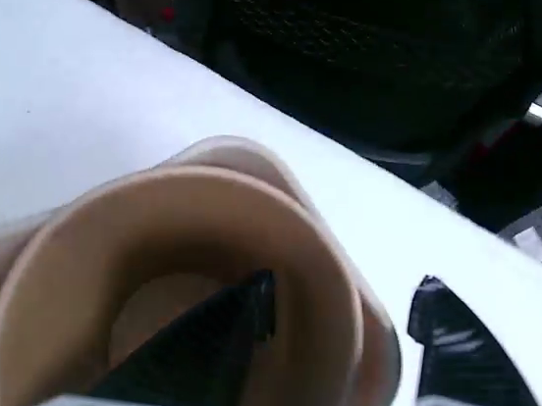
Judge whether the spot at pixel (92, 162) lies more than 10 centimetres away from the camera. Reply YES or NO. YES
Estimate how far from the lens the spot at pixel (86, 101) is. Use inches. roughly 10.2 inches
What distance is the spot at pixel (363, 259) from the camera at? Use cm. roughly 25.4 centimetres
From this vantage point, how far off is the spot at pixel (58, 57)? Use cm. roughly 26.5 centimetres
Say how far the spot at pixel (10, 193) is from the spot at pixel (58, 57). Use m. roughly 0.087 metres
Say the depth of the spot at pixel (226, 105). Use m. roughly 0.276 metres
